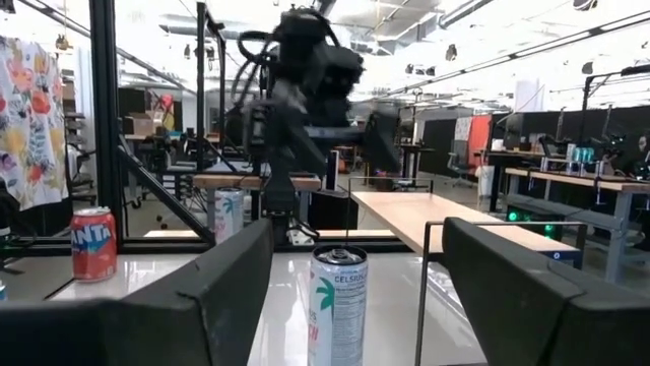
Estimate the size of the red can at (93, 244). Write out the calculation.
True span ~ 12.5 cm
Edge pixels: (91, 208), (96, 281)
Span in pixels = sqrt((96 - 91)**2 + (281 - 208)**2) = 73 px
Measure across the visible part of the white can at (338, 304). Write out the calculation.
True span ~ 5.4 cm
Edge pixels: (307, 304), (365, 305)
Span in pixels = sqrt((365 - 307)**2 + (305 - 304)**2) = 58 px
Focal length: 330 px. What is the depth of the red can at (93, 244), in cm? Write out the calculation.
Distance = focal length * true span / span in pixels = 330 * 12.5 / 73 = 56.5 cm
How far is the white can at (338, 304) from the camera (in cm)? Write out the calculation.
Distance = focal length * true span / span in pixels = 330 * 5.4 / 58 = 30.7 cm
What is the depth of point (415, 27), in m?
4.830
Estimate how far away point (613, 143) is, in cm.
297.3
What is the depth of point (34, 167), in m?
2.699
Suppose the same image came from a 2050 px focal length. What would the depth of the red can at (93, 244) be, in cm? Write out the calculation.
Distance = focal length * true span / span in pixels = 2050 * 12.5 / 73 = 351.0 cm
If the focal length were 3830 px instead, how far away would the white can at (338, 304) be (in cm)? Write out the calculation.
Distance = focal length * true span / span in pixels = 3830 * 5.4 / 58 = 356.6 cm
